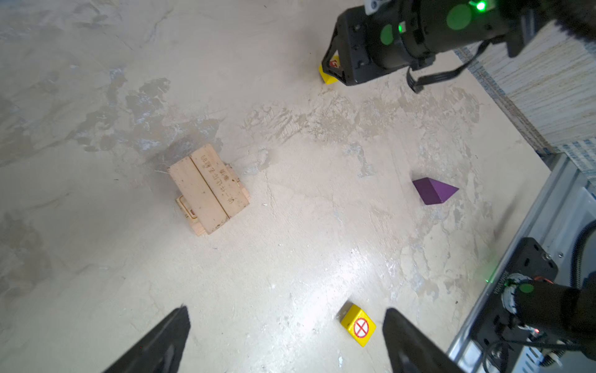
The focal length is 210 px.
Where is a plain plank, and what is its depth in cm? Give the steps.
Location: (185, 174)
Opposite edges: (177, 162), (219, 227)
Apparent size = √((219 - 177)² + (227 - 162)²) = 77 px
Real size ≈ 7.4 cm
Distance from the camera = focal length × real size / apparent size = 210 × 7.4 / 77 = 20.2 cm
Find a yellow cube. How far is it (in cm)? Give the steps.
Location: (357, 321)
Opposite edges: (350, 333), (367, 316)
Apparent size = √((367 - 350)² + (333 - 316)²) = 24 px
Real size ≈ 3.0 cm
Distance from the camera = focal length × real size / apparent size = 210 × 3.0 / 24 = 26.2 cm
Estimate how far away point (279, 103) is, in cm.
31.3
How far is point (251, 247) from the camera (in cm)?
26.7
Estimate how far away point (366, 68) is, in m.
0.22
